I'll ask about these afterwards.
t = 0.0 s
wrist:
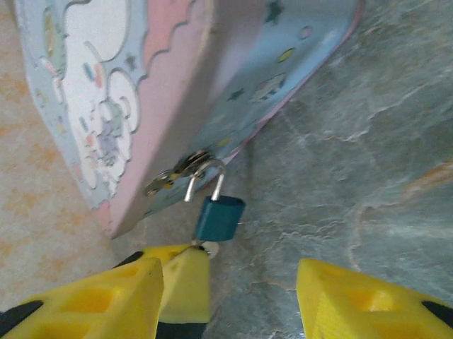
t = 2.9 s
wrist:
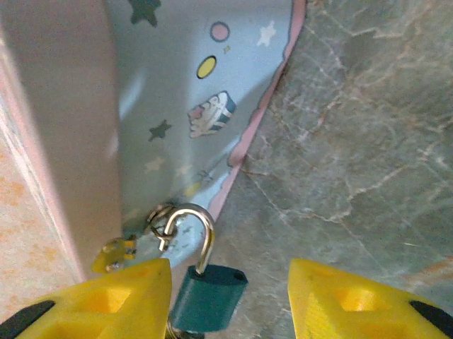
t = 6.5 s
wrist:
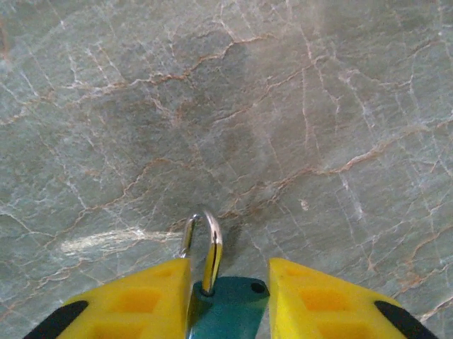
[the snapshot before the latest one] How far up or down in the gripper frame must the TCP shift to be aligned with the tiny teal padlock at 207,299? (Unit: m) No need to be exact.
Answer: 0.02 m down
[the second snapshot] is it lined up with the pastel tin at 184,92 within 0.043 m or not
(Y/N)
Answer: N
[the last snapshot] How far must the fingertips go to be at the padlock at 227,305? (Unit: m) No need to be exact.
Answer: 0.01 m
